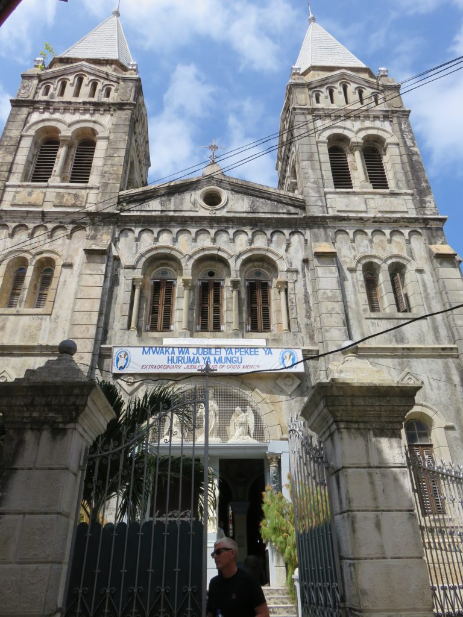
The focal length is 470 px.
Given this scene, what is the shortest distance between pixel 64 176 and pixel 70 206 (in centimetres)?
201

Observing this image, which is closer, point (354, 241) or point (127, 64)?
point (354, 241)

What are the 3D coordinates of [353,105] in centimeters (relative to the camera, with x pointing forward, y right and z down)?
(2006, 525, -872)

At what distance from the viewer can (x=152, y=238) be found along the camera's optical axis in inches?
642

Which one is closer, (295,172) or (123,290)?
(123,290)

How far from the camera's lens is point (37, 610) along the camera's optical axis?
4402 millimetres

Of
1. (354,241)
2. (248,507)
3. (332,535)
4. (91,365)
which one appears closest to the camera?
(332,535)

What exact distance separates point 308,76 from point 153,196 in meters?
10.4

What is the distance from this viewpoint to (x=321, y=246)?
1589cm

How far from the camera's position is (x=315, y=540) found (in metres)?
5.68

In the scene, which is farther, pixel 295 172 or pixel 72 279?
pixel 295 172

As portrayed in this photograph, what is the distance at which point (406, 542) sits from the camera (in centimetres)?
471

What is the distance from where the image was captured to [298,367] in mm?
13844

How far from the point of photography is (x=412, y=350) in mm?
14148

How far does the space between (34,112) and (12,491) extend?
1861 centimetres

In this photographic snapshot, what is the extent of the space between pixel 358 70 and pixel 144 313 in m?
15.8

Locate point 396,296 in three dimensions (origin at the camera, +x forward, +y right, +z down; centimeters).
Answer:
(1590, 564, -42)

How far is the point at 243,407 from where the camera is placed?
1361 cm

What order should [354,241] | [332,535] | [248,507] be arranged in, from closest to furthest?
[332,535] → [354,241] → [248,507]

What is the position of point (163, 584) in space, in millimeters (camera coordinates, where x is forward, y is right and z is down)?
(5023, -737, 2970)

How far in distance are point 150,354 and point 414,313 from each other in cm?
841

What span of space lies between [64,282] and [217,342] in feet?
17.8

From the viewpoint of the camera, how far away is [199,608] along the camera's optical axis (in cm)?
501
